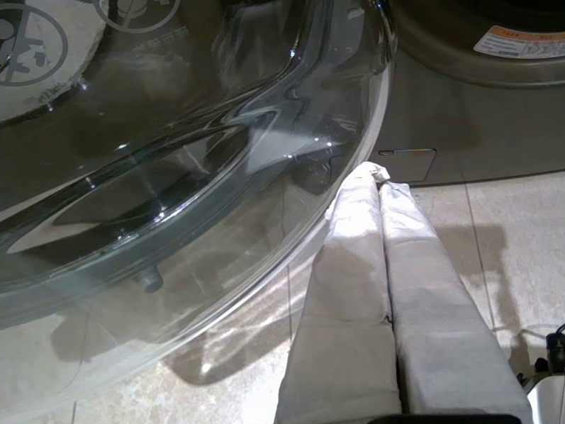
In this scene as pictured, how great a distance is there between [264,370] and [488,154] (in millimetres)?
477

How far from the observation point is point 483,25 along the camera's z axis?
48.8 centimetres

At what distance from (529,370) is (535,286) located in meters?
0.13

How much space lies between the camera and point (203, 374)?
72.5 centimetres

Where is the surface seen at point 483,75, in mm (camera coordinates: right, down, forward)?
(238, -162, 524)

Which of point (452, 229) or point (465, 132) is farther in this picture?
point (452, 229)

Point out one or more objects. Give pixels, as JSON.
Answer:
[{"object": "glass door", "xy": [93, 132]}]

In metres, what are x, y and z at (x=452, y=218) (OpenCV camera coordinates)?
(0.290, 0.010, 0.758)

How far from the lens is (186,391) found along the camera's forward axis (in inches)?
28.30

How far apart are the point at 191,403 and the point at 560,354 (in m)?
0.53

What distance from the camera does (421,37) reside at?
48.7 centimetres

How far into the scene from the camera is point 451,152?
2.157 ft

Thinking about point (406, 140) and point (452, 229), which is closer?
point (406, 140)

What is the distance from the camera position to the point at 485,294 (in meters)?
0.71

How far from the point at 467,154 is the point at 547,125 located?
4.57 inches

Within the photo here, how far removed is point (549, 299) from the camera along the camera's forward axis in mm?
693

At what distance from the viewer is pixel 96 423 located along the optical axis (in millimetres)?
714
